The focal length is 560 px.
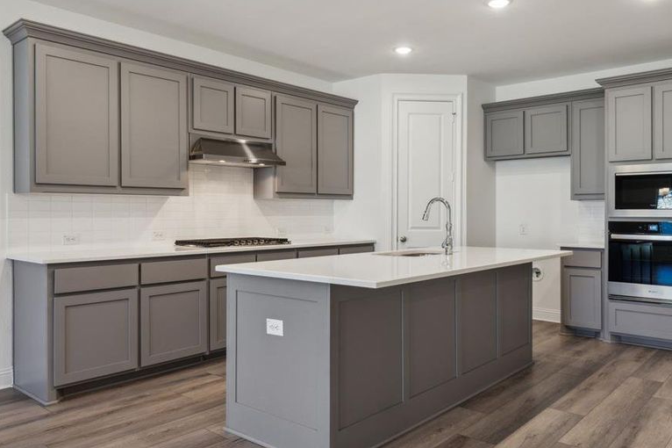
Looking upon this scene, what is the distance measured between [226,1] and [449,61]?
2.37 meters

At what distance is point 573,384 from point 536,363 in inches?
21.9

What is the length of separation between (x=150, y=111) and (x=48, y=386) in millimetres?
2030

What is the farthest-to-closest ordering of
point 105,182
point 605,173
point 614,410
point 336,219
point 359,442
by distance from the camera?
point 336,219, point 605,173, point 105,182, point 614,410, point 359,442

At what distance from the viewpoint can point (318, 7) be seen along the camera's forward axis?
3.99 metres

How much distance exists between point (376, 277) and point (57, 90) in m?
2.62

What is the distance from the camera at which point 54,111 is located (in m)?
3.73

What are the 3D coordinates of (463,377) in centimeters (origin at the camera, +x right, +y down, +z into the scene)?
(79, 95, 346)

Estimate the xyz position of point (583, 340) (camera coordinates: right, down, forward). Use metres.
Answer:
(2.29, 1.07, 5.12)

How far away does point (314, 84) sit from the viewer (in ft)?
19.8

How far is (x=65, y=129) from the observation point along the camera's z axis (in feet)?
12.4

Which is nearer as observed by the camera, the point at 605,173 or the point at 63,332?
the point at 63,332

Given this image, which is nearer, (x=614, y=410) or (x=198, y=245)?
(x=614, y=410)

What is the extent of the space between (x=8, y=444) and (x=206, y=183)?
2.65m

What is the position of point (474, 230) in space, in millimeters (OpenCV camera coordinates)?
(1496, 71, 6020)

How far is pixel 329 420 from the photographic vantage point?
8.35ft

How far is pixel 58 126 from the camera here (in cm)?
374

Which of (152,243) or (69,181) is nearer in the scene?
(69,181)

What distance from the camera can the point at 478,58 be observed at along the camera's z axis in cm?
522

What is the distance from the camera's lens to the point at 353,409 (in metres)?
2.67

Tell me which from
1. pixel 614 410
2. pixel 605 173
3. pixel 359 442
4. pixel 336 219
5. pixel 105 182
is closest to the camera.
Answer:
pixel 359 442

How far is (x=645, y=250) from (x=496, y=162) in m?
2.07

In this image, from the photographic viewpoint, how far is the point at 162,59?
428 cm
